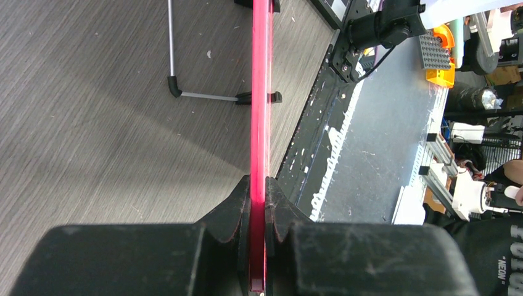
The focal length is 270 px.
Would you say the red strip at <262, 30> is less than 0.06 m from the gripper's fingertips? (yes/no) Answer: No
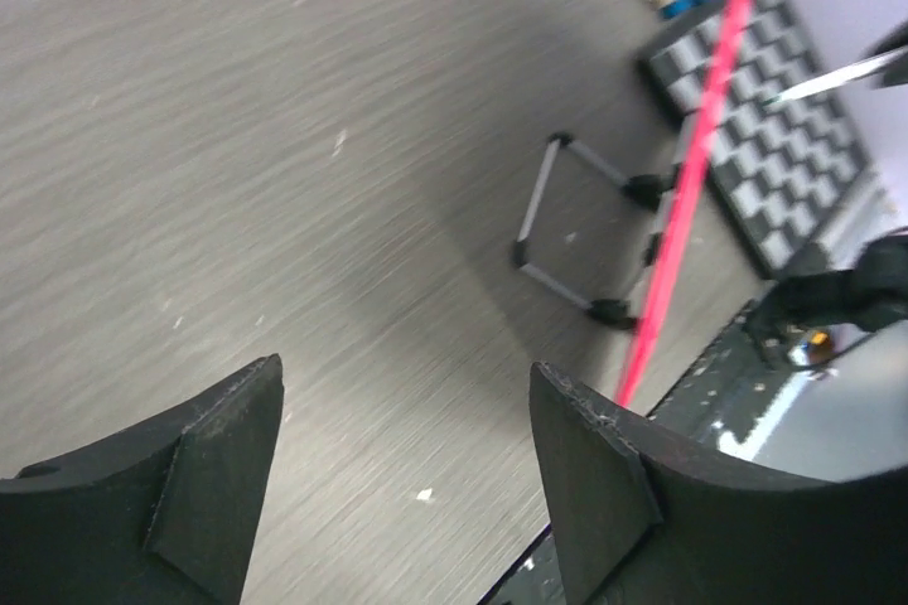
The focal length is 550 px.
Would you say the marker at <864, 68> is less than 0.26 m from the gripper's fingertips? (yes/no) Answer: No
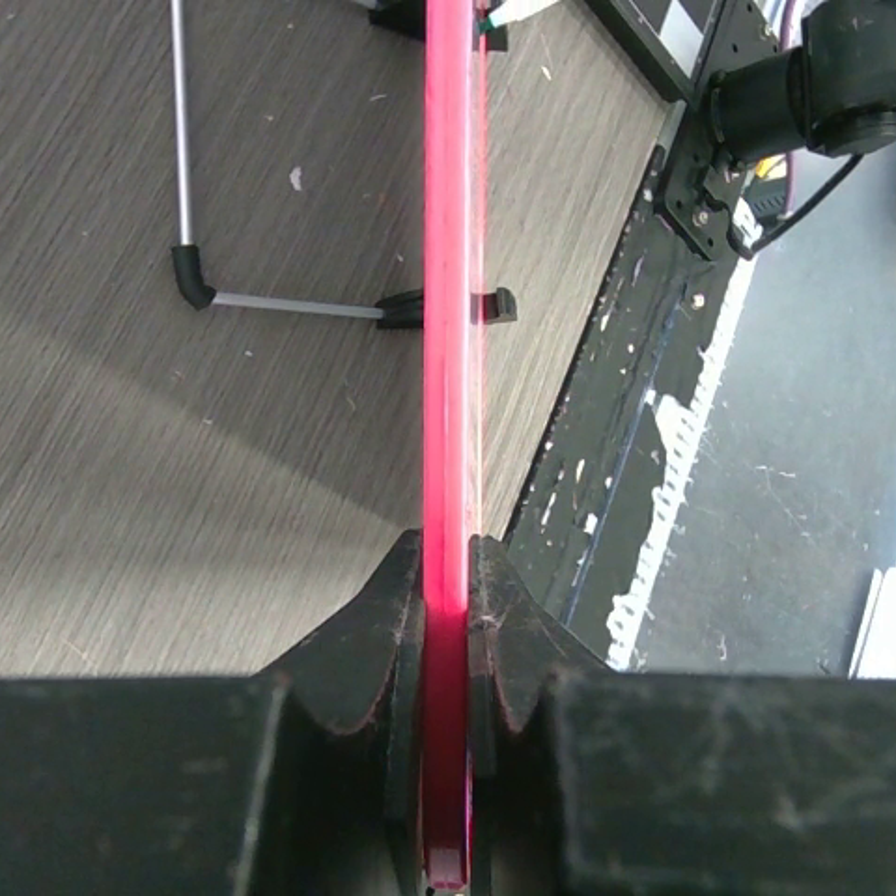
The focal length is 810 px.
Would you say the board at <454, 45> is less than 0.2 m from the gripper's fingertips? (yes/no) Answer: Yes
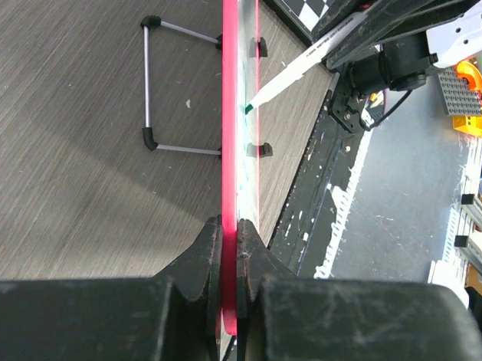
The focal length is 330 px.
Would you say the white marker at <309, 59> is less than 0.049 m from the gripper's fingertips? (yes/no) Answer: No
